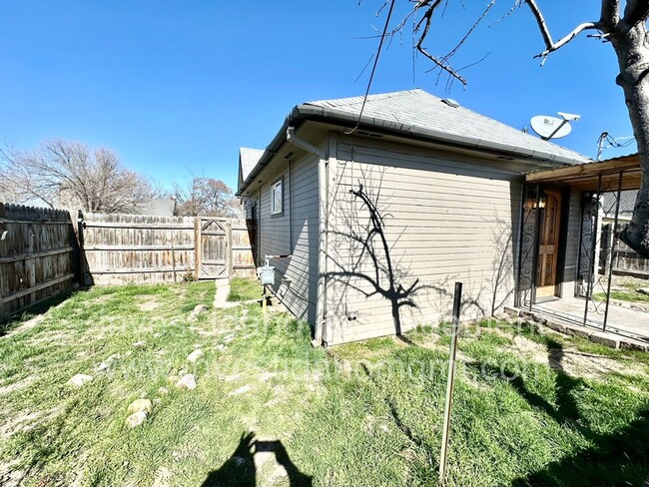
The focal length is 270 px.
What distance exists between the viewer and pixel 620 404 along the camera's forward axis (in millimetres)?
2584

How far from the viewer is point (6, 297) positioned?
14.7 ft

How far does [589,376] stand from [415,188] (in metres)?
3.17

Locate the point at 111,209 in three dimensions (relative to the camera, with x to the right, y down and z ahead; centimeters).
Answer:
(-1582, -256, 1984)

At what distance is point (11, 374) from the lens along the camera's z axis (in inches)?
118

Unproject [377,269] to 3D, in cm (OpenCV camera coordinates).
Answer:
(83, 41, 414)

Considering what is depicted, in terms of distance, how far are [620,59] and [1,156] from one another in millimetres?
26644

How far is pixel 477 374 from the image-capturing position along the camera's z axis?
10.3ft

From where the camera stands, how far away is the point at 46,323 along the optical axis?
4.43 metres

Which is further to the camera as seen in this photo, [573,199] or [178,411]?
[573,199]

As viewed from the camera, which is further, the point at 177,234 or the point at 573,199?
the point at 177,234

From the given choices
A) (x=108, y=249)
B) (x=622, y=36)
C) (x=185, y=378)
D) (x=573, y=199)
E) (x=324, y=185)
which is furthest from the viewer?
(x=108, y=249)

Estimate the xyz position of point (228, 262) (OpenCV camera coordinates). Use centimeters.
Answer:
(-326, 66, 905)

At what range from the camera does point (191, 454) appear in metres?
2.03

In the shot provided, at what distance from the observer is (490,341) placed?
4055 mm

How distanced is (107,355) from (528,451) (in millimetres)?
4603

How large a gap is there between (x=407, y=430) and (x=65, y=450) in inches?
106

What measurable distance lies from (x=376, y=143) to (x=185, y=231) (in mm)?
6905

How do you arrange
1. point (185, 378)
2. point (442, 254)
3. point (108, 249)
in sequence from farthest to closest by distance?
point (108, 249) → point (442, 254) → point (185, 378)

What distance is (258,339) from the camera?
405cm

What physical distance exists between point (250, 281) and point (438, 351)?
6220 millimetres

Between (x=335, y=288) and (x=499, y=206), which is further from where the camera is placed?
(x=499, y=206)

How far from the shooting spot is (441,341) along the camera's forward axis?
4.04 m
